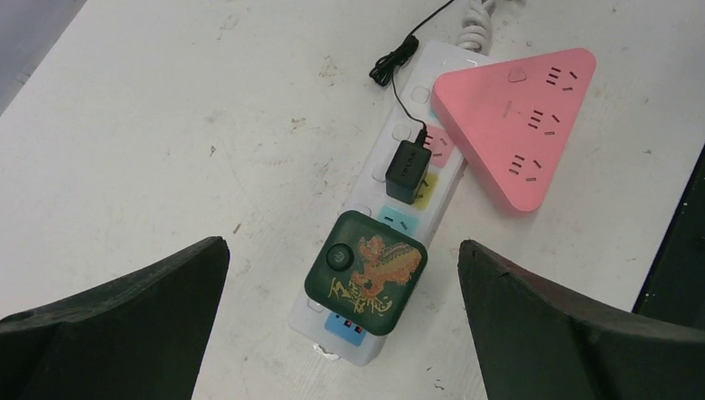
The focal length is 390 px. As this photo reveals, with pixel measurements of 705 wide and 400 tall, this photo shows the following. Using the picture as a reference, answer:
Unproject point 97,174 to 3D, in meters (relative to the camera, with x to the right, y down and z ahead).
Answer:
(-0.287, -0.029, 0.438)

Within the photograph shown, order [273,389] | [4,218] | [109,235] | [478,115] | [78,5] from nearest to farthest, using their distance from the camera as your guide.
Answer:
[478,115]
[273,389]
[109,235]
[4,218]
[78,5]

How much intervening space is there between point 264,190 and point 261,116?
84mm

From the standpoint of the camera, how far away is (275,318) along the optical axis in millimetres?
367

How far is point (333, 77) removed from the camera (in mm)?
419

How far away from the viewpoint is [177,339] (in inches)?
4.28

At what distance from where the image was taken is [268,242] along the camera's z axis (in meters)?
0.386

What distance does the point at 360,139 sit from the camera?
397mm

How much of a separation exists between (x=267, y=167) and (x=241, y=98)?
0.090m

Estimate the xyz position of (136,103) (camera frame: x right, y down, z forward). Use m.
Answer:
(-0.252, -0.112, 0.454)

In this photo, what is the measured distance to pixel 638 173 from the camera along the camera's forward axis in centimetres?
34.4

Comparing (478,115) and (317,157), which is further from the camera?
(317,157)

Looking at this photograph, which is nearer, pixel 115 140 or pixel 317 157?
pixel 317 157

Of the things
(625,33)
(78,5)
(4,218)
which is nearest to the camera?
(625,33)

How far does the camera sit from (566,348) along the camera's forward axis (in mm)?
73

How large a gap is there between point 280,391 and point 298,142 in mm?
239

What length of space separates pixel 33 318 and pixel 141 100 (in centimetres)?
44.4

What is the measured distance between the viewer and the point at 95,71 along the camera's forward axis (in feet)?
1.560

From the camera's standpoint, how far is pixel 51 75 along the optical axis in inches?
19.13

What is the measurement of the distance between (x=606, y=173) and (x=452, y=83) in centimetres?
16.4

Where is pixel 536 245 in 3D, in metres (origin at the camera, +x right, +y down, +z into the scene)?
(0.163, 0.040, 0.344)

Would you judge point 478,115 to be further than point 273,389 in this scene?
No

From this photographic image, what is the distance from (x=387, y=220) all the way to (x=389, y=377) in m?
0.137
